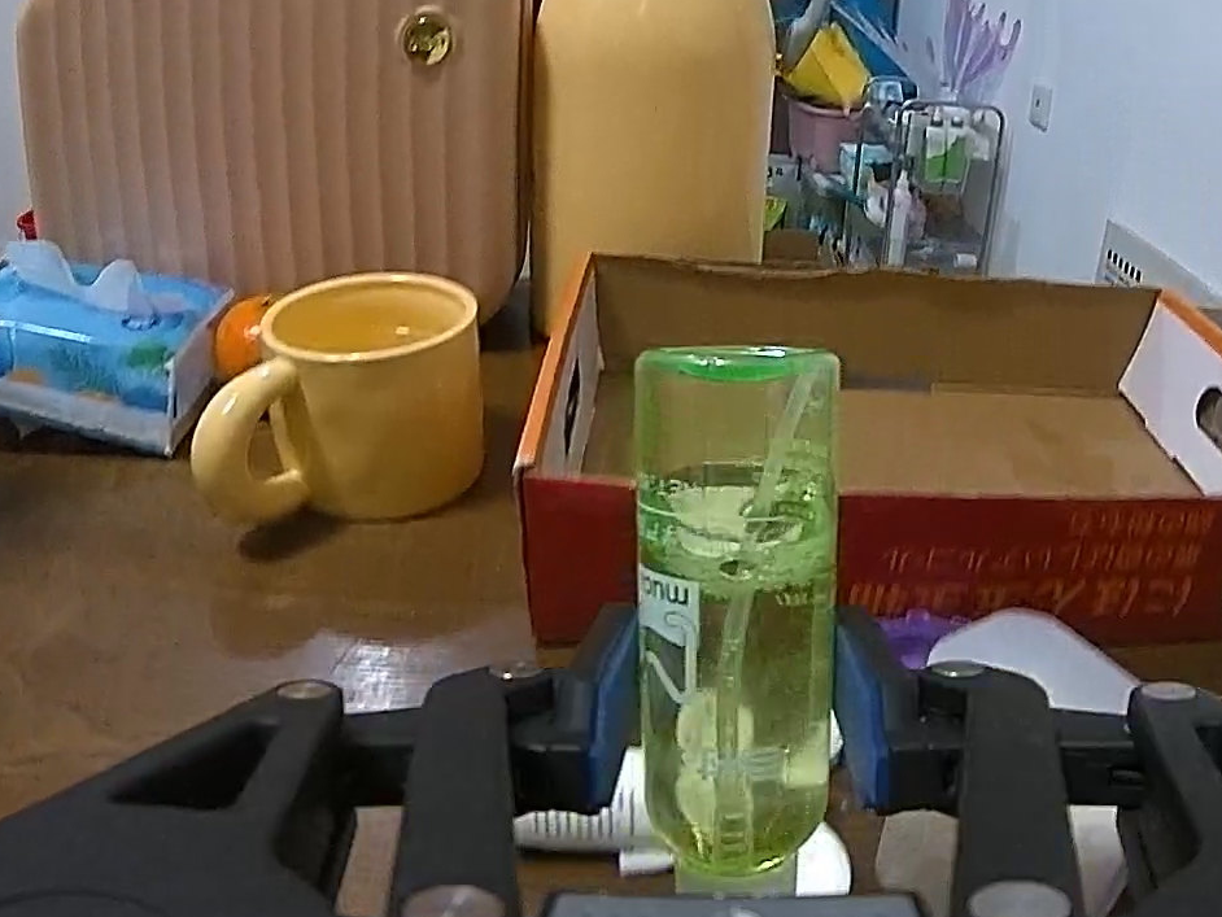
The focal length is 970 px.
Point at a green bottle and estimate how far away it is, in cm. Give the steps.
Position in the image: (732, 429)
Opposite edges: (640, 619), (832, 619)
Size in the image = 832 - 640 = 192 px
Actual size ≈ 2.8 cm
Depth = focal length * actual size / size in the image = 970 * 2.8 / 192 = 14.1 cm
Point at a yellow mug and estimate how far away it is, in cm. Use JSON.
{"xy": [365, 388], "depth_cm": 35.3}
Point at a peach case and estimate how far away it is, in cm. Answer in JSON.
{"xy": [257, 113], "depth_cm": 45.1}
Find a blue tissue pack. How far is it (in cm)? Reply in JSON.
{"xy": [119, 365], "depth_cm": 38.1}
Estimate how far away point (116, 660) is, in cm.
28.4
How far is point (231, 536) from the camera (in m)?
0.359
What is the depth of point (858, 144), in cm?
241.3
